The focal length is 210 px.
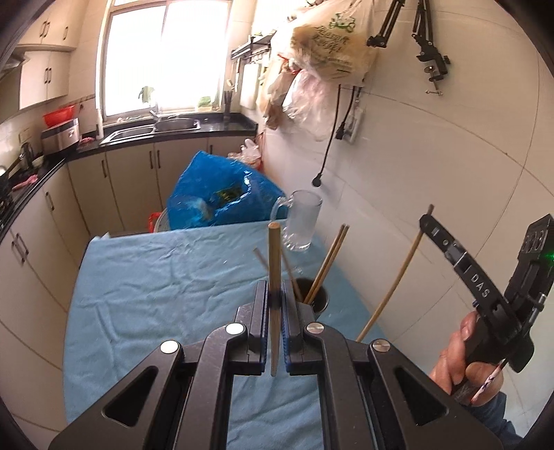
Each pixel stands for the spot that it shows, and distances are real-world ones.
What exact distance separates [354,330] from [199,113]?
1.89 metres

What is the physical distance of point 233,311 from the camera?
413mm

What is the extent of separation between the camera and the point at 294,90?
569 mm

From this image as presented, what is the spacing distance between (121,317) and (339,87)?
2.806 ft

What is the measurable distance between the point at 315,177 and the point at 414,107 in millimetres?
437

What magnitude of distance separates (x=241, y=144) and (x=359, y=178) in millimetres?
1033

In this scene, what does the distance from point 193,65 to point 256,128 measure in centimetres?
92.6

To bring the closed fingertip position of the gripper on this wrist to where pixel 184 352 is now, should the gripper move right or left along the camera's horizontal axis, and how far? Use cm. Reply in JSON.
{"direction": "left", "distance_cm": 3.3}

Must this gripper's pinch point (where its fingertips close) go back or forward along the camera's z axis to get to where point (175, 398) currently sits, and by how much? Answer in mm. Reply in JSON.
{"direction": "back", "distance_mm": 85}

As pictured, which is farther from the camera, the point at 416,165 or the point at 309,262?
the point at 309,262

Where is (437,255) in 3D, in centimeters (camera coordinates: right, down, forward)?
(36.4, 5.2, 37.2)

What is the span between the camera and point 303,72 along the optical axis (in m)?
0.53

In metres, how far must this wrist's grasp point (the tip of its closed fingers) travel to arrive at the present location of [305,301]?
0.27

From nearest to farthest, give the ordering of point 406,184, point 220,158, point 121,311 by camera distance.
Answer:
point 121,311 < point 406,184 < point 220,158

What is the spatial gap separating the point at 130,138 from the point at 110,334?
1.32 metres

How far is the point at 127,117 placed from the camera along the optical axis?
4.496 feet

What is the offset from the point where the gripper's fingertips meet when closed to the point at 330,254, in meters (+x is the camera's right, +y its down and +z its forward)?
(0.099, 0.006, 0.238)

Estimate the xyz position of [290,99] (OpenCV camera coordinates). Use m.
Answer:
(0.051, -0.427, 0.593)

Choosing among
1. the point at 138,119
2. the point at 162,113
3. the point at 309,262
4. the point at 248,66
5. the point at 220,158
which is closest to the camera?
the point at 309,262

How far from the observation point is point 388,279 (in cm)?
52.2

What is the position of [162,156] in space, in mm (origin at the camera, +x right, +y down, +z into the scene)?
(-749, -503, 1212)

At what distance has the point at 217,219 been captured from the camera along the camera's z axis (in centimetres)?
66.1

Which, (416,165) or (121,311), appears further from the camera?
(416,165)

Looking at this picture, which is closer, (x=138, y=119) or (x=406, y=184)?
(x=406, y=184)

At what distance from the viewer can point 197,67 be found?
1346mm

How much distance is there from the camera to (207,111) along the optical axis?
160.5cm

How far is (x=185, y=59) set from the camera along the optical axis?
4.120 ft
